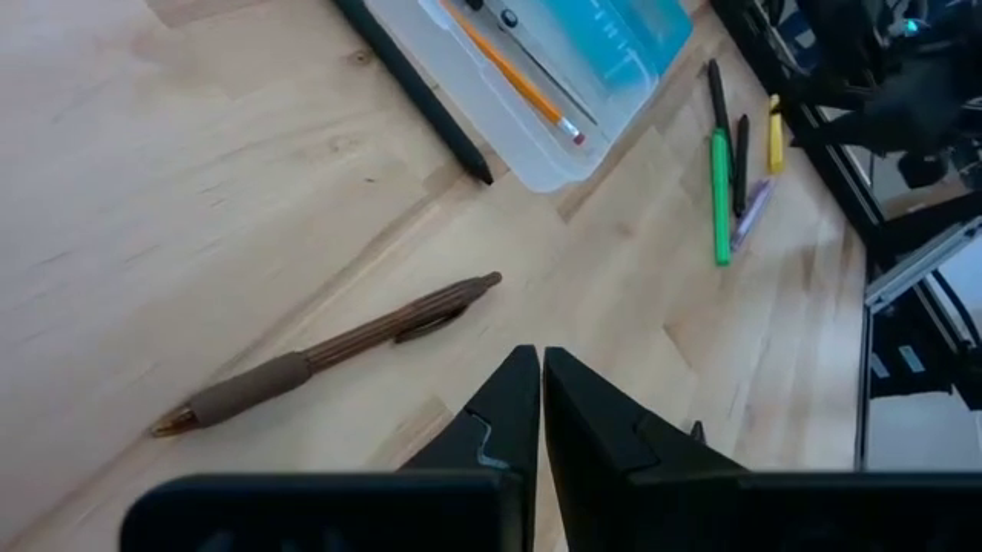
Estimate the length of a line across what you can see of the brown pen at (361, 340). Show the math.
Real size ~ 14.2 cm
Endpoints: (150, 431), (497, 283)
Apparent size = sqrt((497 - 150)**2 + (431 - 283)**2) = 377 px
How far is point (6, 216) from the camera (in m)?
0.134
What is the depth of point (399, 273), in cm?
20.3
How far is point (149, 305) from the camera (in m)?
0.146
